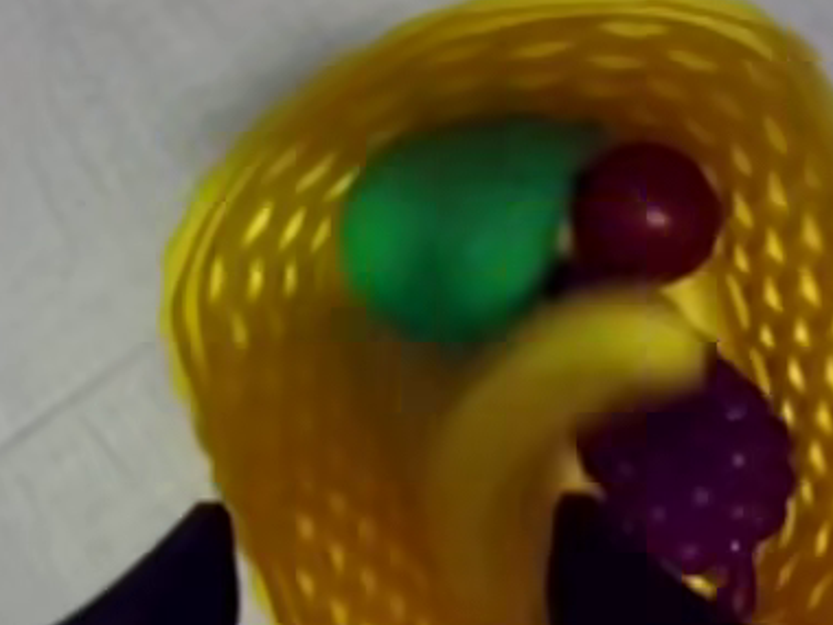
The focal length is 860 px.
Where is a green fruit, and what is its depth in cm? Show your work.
Position in the image: (459, 194)
Endpoints: (407, 335), (495, 120)
Size in the image = sqrt((495 - 407)^2 + (335 - 120)^2) = 232 px
True size ≈ 7.1 cm
Depth = focal length * true size / size in the image = 860 * 7.1 / 232 = 26.3 cm
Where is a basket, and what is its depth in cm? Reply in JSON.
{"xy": [654, 58], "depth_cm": 21.9}
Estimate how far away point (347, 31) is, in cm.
30.4
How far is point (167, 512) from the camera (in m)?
0.317
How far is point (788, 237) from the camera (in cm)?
24.4
